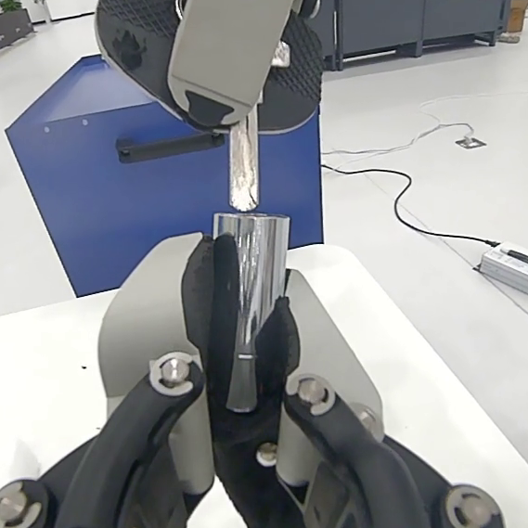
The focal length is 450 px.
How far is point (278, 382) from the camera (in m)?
0.10
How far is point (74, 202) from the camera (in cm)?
61.6
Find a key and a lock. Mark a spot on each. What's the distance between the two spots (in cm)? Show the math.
Key: pixel (245, 175), depth ≈ 11.1 cm
Lock: pixel (253, 248), depth ≈ 10.6 cm
Difference in the image plane ≈ 1.9 cm
Depth difference = 11.1 − 10.6 = 0.5 cm
Straight-line distance = √(difference in the image plane² + depth difference²) = √(1.9² + 0.5²) = 2.0 cm
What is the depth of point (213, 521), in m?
0.34
